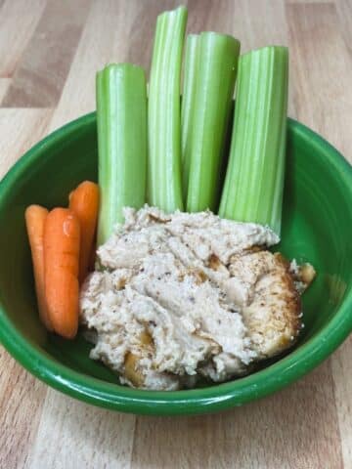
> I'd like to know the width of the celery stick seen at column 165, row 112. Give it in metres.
That'd be about 0.013 m.
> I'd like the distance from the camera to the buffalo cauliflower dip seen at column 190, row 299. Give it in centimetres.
35.3 cm, roughly.
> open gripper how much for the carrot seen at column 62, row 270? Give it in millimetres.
Somewhere near 14 mm.
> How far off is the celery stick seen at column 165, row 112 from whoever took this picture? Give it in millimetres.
Depth: 416 mm.
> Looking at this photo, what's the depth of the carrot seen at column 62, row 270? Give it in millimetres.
That's 368 mm.
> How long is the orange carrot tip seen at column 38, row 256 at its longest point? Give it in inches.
It measures roughly 2.1 in.
